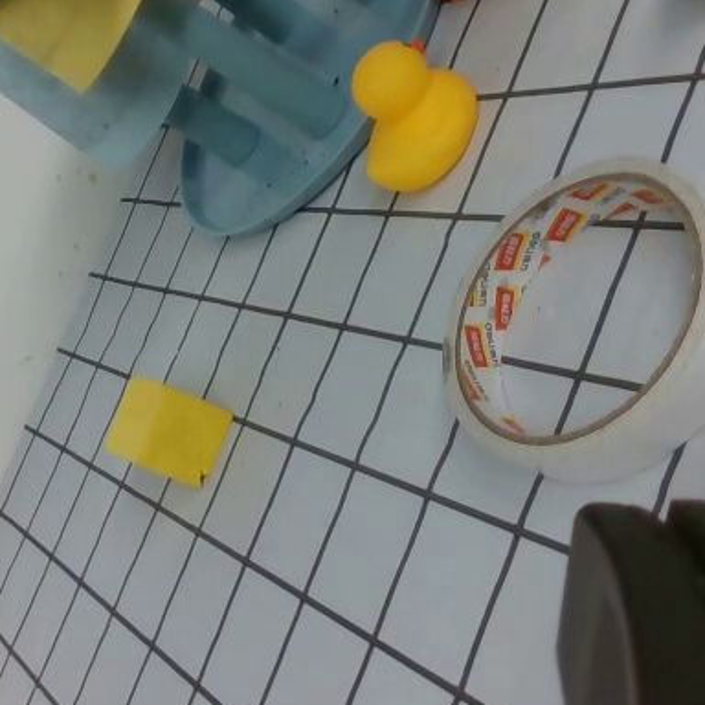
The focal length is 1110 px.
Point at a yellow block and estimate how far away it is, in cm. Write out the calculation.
Location: (167, 428)
Opposite edges: (116, 411), (218, 452)
Span in the image = sqrt((218 - 116)^2 + (452 - 411)^2) = 110 px
Real span ≈ 4.8 cm
Distance = focal length * real span / span in the image = 1110 * 4.8 / 110 = 48.4 cm
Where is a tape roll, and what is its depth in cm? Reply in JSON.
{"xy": [603, 318], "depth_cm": 32.9}
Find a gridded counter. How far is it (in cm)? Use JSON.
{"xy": [241, 584], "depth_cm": 42.2}
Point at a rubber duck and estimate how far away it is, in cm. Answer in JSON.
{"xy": [412, 116], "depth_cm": 41.3}
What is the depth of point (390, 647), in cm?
34.6
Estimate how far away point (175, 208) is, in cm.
61.9
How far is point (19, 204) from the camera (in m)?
0.658
